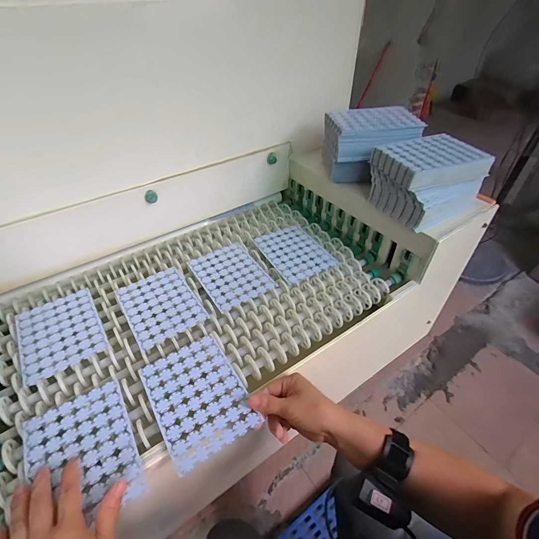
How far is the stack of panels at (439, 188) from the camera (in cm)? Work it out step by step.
Endpoints: (370, 161), (494, 161)
Real span ≈ 22.6 cm
Apparent span = 494 − 370 = 124 px
Focal length ≈ 310 px
Distance from the camera = focal length × real span / apparent span = 310 × 22.6 / 124 = 56.5 cm
